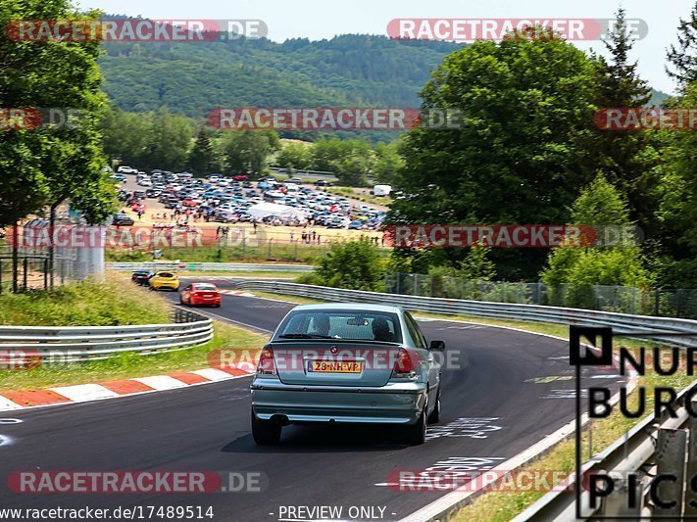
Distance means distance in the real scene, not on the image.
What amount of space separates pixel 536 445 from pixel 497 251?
44509 millimetres

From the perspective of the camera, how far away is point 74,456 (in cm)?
962

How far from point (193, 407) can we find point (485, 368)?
811 cm

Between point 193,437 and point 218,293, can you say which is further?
point 218,293

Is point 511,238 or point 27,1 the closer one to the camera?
point 27,1

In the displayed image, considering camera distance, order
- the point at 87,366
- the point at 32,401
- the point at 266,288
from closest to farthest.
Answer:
1. the point at 32,401
2. the point at 87,366
3. the point at 266,288

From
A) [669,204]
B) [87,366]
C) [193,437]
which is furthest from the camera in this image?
[669,204]

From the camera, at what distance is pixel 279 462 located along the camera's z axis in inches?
375

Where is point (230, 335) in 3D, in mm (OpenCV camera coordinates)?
(-3905, 2473, 33035)

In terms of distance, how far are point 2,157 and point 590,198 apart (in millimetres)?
30298

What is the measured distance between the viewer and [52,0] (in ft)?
83.8

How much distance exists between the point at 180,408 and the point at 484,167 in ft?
136

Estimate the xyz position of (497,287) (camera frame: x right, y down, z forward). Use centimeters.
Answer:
(666, 118, 4468)

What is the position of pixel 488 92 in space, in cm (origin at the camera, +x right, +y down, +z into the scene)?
(755, -908, 5385)

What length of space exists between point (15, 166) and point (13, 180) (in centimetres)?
36

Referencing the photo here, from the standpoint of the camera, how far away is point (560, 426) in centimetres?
1239

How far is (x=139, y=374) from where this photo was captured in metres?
19.3

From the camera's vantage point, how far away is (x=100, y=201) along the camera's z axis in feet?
90.1

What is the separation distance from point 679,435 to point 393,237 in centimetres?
5098

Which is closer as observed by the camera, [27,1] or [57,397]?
[57,397]

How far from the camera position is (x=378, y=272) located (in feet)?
186

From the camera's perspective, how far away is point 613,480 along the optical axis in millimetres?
4912

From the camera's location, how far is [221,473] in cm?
892
